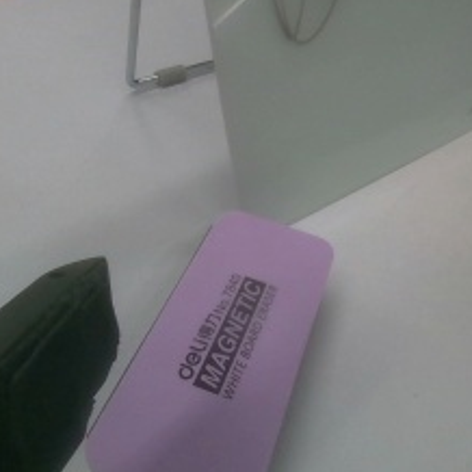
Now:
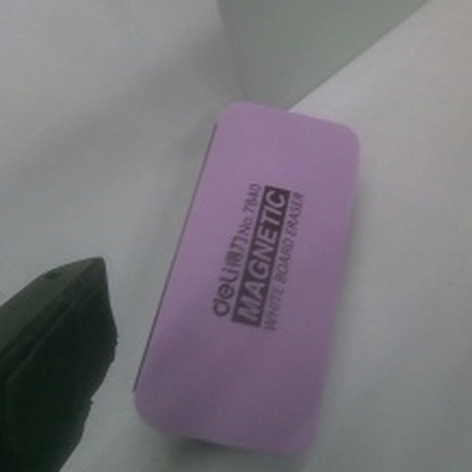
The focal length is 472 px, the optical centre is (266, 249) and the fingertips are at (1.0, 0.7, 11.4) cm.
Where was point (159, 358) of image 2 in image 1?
[117, 410]
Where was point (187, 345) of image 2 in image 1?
[147, 402]
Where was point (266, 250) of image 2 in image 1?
[236, 329]
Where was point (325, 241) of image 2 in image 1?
[293, 328]
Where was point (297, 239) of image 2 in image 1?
[266, 323]
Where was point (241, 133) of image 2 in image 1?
[231, 233]
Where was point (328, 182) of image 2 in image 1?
[301, 280]
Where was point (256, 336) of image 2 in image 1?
[214, 402]
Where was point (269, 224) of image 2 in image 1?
[243, 307]
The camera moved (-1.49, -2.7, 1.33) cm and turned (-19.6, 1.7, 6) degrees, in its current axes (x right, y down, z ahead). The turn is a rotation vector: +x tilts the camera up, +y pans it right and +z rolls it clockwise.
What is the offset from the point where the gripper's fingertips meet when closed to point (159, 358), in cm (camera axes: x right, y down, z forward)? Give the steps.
Same point in image 1: (117, 410)
Lens distortion: small
With the camera's turn undone = (117, 410) rotated by (19.6, -1.7, -6) degrees = (119, 258)
Parallax in y = 258 - 358 = -100 px
Pixels from centre = 258 - 249 = 9 px
Depth = (focal length · move down - pixels from centre · move ahead) / parallax = (472 · (-2.7) - 9 · 1.33) / (-100) = (-1274.4 - 11.97) / (-100) = -1286.37 / (-100) = 12.9 cm
Right of the camera = (x - centre x) · depth / focal length = (159 - 266) · 12.9 / 472 = -2.9 cm
Down from the camera = (y - centre y) · depth / focal length = (358 - 249) · 12.9 / 472 = 3.0 cm
Offset = (right, down, depth) - fingertips = (-2.9, 3.0, 12.9) - (1.0, 0.7, 11.4) = (-3.9, 2.3, 1.5) cm
Between the fingers? no
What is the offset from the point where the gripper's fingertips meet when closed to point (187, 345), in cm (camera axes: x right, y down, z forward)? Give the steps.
Same point in image 1: (147, 402)
Lens distortion: small
With the camera's turn undone = (147, 402) rotated by (19.6, -1.7, -6) degrees = (146, 248)
Parallax in y = 248 - 345 = -97 px
Pixels from centre = 248 - 249 = -1 px
Depth = (focal length · move down - pixels from centre · move ahead) / parallax = (472 · (-2.7) - (-1) · 1.33) / (-97) = (-1274.4 - (-1.33)) / (-97) = -1273.07 / (-97) = 13.1 cm
Right of the camera = (x - centre x) · depth / focal length = (187 - 266) · 13.1 / 472 = -2.2 cm
Down from the camera = (y - centre y) · depth / focal length = (345 - 249) · 13.1 / 472 = 2.7 cm
Offset = (right, down, depth) - fingertips = (-2.2, 2.7, 13.1) - (1.0, 0.7, 11.4) = (-3.2, 2.0, 1.7) cm
Between the fingers? no
